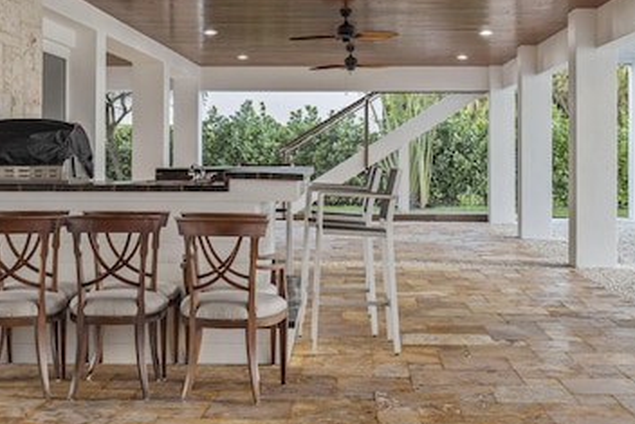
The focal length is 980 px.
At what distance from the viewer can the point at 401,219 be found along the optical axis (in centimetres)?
1873

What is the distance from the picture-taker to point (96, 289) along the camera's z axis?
546cm

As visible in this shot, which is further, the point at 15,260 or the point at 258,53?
the point at 258,53

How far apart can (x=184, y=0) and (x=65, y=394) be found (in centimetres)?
586

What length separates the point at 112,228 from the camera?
5.13 meters

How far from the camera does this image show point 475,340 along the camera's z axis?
21.8 feet

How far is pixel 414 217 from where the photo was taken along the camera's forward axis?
1894cm

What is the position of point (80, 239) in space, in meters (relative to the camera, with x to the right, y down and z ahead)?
(-1.32, 0.15, 5.51)

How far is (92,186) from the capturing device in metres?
5.96

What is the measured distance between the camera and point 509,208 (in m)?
18.1

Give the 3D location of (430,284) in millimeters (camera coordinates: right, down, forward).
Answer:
(1097, 699, 9533)

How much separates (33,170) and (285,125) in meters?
13.5

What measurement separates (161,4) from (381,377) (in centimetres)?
612

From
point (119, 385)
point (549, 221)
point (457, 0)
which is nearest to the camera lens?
point (119, 385)

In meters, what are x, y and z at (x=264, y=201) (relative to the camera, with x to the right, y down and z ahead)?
(-0.32, -0.07, 6.00)

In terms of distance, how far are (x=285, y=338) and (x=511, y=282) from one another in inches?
190

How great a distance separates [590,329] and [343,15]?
212 inches

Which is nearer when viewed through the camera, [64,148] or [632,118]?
[64,148]

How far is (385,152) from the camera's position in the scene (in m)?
17.9

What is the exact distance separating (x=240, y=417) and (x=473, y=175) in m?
15.2

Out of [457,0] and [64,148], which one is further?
[457,0]

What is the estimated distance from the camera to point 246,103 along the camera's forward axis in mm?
19600

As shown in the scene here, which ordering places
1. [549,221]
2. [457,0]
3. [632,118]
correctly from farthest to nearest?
1. [632,118]
2. [549,221]
3. [457,0]
